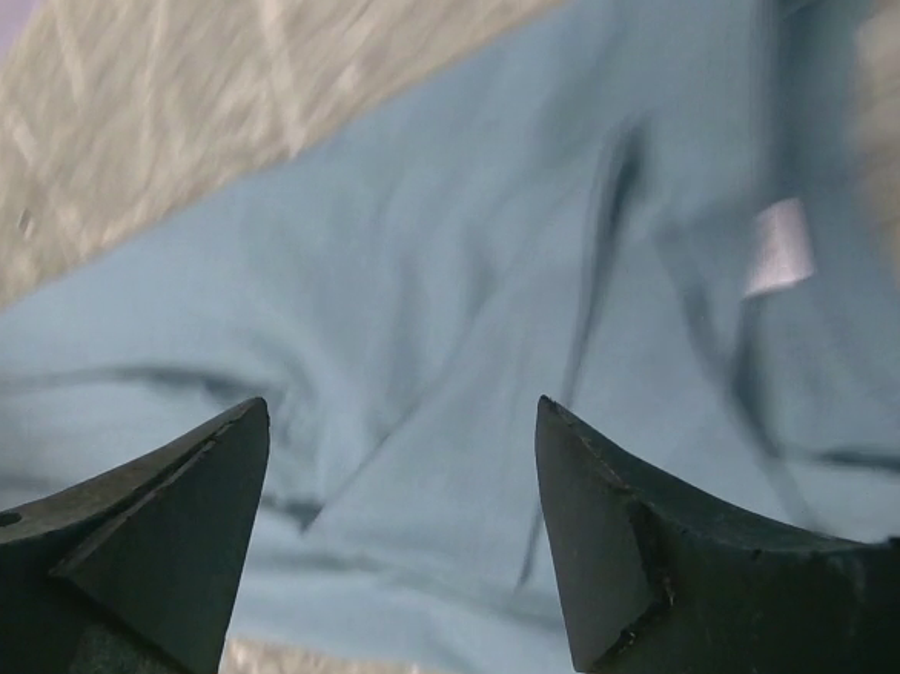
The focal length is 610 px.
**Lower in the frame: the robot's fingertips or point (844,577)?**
In the frame, point (844,577) appears lower than the robot's fingertips.

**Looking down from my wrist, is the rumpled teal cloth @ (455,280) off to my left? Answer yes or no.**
no

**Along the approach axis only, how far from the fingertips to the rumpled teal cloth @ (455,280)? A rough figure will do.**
It's 10 centimetres.

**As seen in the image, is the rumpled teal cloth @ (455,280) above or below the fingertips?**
In the image, the rumpled teal cloth @ (455,280) is above the fingertips.

